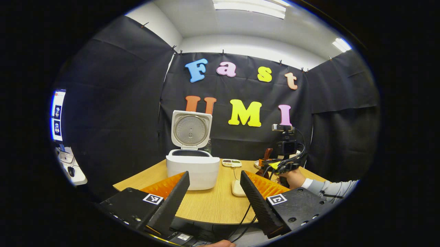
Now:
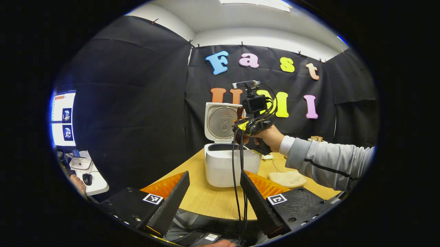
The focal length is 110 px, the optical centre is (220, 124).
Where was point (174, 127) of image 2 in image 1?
[148, 132]
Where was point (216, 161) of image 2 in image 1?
[174, 166]
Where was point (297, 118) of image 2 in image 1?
[269, 127]
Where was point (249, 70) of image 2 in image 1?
[225, 79]
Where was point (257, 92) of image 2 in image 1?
[230, 101]
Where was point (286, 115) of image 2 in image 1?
[259, 124]
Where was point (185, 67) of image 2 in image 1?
[164, 73]
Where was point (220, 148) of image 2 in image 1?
[185, 153]
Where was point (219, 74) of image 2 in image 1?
[195, 82]
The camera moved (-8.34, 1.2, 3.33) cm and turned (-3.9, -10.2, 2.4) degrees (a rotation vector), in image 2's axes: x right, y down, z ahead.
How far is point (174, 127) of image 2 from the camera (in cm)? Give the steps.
Same point in image 1: (148, 132)
Lens distortion: too large to triangulate
Depth ≈ 91.5 cm
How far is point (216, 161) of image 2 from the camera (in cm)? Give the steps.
Same point in image 1: (174, 166)
Lens distortion: too large to triangulate
Depth ≈ 34.6 cm
